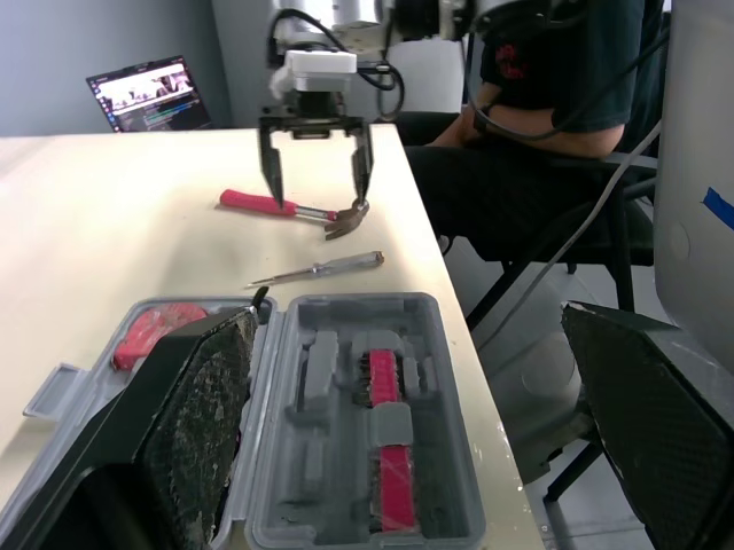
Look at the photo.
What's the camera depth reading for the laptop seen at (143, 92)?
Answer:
Approx. 89 centimeters
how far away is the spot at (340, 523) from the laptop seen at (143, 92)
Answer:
Approx. 94 centimeters
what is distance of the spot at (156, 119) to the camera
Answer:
Approx. 92 centimeters
